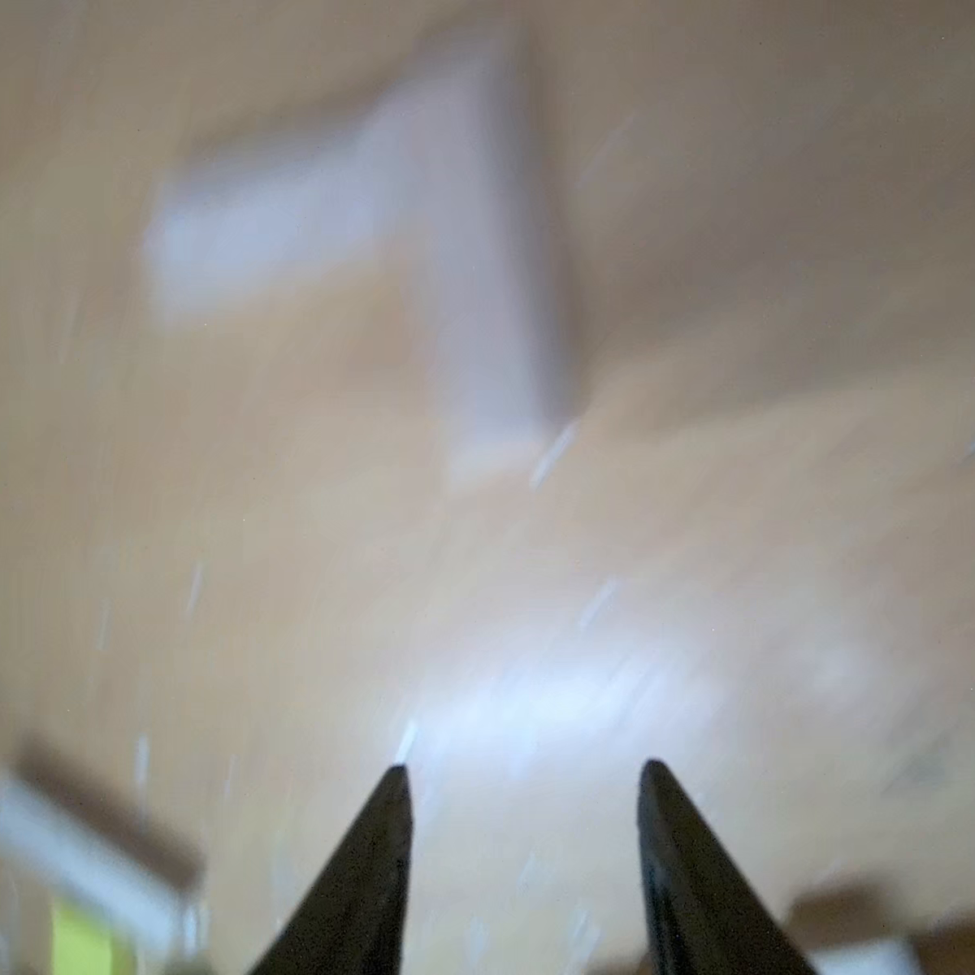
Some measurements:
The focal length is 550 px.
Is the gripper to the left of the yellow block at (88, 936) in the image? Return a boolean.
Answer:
false
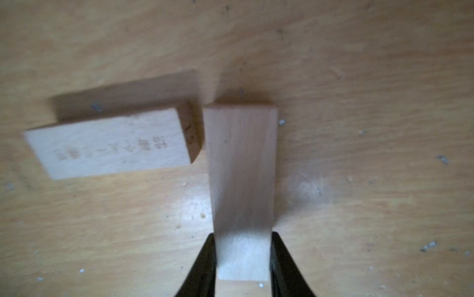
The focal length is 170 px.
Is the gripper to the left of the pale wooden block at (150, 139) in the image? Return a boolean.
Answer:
false
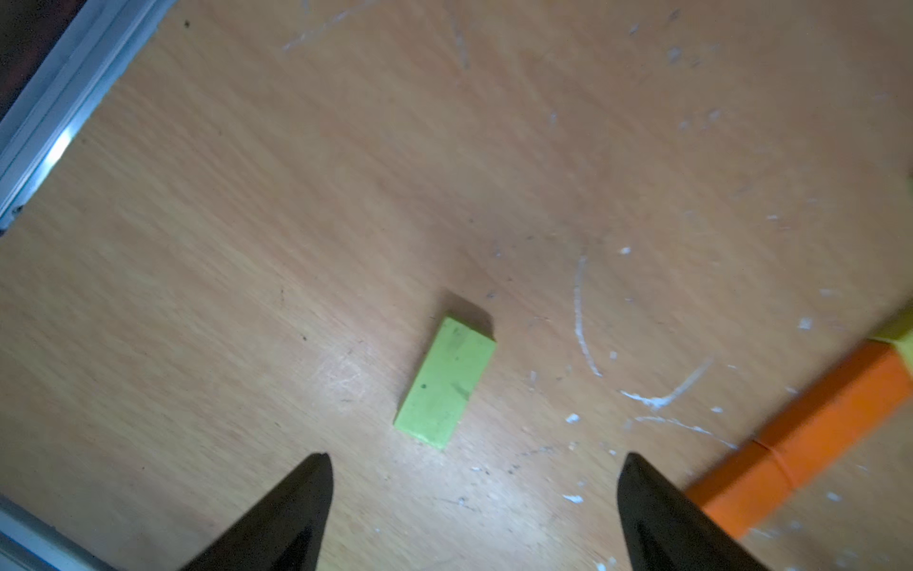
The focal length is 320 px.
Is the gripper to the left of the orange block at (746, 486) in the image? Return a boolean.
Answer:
true
